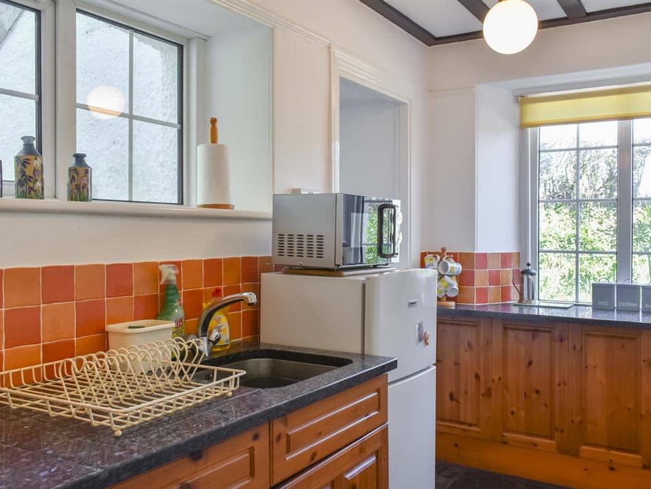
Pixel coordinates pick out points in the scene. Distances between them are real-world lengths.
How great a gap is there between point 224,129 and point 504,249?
1.98m

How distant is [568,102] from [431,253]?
118 centimetres

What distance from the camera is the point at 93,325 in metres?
1.71

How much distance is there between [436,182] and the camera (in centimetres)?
366

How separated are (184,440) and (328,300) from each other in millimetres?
1007

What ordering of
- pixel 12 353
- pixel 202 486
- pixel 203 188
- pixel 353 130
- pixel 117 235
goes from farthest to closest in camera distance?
1. pixel 353 130
2. pixel 203 188
3. pixel 117 235
4. pixel 12 353
5. pixel 202 486

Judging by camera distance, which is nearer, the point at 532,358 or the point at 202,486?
the point at 202,486

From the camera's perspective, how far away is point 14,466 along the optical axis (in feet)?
3.34

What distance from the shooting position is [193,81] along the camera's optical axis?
7.98ft

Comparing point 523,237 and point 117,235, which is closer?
point 117,235

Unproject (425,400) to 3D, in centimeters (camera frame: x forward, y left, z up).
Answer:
(244, -40, -63)

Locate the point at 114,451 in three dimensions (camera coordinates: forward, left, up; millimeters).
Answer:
(1082, 380, -372)

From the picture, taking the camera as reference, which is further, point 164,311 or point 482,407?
point 482,407

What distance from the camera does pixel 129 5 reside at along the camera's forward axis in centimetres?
209

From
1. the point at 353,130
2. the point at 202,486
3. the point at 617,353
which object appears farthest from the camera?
the point at 353,130

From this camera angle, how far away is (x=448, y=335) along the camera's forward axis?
332cm

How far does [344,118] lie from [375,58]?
57 centimetres

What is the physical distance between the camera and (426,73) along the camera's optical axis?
366cm

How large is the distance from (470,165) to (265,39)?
63.8 inches

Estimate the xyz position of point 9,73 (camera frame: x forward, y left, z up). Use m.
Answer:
(1.80, 0.94, 0.51)

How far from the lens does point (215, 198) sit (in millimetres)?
2163

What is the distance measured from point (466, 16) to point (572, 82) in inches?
30.9

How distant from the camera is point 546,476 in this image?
3.07 meters
